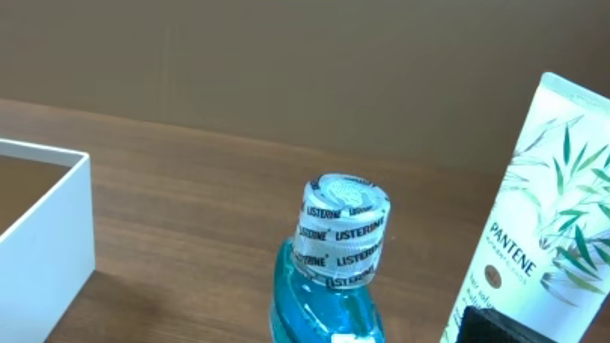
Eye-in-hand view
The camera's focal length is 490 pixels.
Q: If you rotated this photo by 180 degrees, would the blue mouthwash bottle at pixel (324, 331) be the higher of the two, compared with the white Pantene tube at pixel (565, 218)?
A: yes
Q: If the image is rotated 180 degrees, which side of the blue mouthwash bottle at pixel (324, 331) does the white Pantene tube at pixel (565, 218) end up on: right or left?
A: left
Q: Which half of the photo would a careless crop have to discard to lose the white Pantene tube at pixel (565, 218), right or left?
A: right
